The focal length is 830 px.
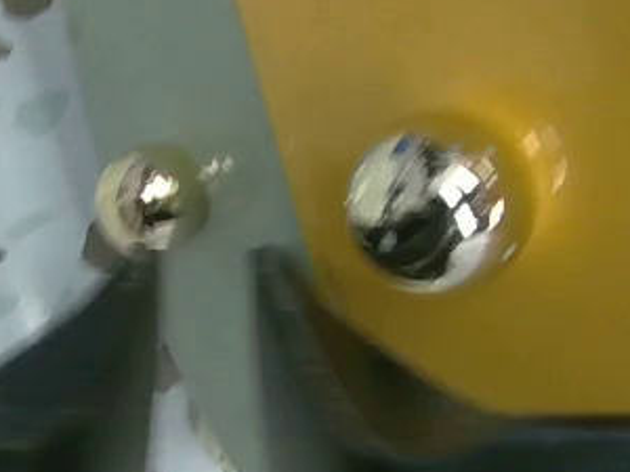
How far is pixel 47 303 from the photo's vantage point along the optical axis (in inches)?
8.38

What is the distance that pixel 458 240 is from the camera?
9.9 centimetres

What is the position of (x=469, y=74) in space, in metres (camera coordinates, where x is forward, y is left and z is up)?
(0.102, -0.018, 0.020)

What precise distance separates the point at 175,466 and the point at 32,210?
0.085 m

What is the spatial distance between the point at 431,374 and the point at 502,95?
0.149ft

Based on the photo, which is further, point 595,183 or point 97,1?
point 97,1

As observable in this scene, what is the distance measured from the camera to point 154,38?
0.153 m

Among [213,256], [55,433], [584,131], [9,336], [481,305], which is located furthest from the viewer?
[9,336]

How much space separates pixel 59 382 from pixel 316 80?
0.060m

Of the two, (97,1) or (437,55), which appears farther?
(97,1)

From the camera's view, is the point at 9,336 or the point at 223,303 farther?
the point at 9,336

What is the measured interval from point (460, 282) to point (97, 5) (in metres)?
0.104

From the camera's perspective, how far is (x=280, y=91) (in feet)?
0.425

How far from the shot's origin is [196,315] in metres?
0.174

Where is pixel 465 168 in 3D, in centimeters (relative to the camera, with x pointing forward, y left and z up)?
(9.8, -1.7, 0.8)

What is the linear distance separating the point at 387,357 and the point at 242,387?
75mm

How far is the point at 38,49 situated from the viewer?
0.209 metres

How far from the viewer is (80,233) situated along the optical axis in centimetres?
21.8

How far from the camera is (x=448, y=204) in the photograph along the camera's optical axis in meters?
0.098

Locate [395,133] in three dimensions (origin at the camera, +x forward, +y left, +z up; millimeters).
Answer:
(103, -10, 13)

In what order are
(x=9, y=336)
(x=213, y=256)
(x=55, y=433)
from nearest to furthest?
(x=55, y=433) < (x=213, y=256) < (x=9, y=336)

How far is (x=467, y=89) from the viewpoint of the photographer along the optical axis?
4.05 inches

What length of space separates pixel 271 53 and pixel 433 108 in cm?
3.3
